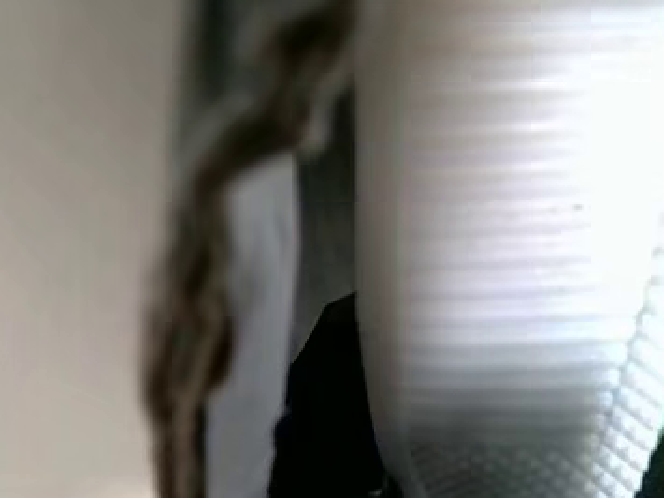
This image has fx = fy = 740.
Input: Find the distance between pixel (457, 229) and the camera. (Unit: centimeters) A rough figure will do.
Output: The depth is 6 centimeters.
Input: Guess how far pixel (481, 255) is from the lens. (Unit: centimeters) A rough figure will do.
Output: The depth is 6 centimeters.
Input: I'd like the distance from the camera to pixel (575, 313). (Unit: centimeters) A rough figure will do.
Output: The depth is 6 centimeters.
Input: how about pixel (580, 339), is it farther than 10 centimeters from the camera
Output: no
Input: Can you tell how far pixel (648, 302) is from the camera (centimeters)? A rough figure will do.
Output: Estimated at 6 centimeters.
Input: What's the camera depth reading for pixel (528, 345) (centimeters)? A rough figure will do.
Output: Somewhere near 6 centimeters.
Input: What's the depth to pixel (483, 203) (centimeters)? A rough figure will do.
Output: 6 centimeters.
